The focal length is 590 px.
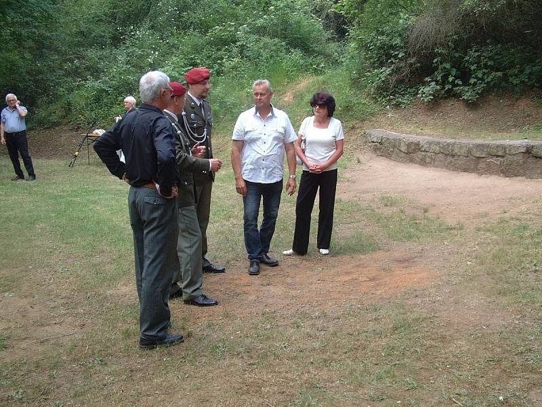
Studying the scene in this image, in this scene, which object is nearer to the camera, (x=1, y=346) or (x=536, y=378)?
(x=536, y=378)

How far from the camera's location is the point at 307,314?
4527 mm

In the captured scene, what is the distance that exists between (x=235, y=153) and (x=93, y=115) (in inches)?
550

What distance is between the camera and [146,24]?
2220 centimetres

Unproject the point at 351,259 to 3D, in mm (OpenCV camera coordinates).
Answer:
(841, 581, 6105)

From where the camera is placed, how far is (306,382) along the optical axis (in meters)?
3.43

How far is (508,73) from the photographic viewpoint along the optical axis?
12586 mm

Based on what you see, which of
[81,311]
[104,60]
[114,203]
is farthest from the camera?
[104,60]

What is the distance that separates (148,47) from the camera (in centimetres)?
2062

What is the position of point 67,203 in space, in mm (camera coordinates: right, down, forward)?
(-3325, 6, 9602)

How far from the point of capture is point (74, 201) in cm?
985

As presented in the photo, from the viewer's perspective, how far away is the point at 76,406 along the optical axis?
3.30 meters

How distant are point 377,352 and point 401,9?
12845 mm

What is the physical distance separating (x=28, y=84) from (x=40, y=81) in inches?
21.3

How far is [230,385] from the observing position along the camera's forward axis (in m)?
3.44

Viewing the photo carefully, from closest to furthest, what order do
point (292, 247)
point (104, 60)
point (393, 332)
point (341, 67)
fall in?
point (393, 332) < point (292, 247) < point (341, 67) < point (104, 60)

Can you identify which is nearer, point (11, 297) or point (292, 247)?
point (11, 297)

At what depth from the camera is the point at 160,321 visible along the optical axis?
4008 mm

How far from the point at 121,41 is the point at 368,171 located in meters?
14.7

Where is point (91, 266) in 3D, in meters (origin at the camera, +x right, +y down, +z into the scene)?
(-1.90, 0.67, 6.25)

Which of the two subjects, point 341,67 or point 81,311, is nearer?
point 81,311

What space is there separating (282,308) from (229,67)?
582 inches

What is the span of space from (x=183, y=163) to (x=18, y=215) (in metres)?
5.31
